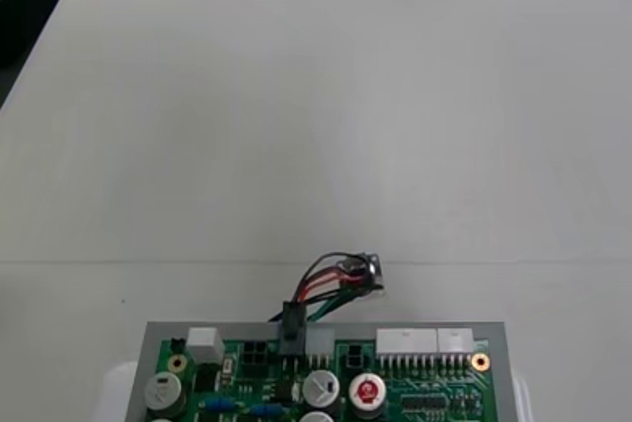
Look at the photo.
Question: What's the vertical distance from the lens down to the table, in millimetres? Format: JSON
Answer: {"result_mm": 463}

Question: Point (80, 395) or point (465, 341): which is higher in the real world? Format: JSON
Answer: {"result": "point (465, 341)"}

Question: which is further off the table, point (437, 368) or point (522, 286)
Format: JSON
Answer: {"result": "point (437, 368)"}

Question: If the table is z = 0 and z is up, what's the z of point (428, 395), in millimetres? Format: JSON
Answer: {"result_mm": 144}

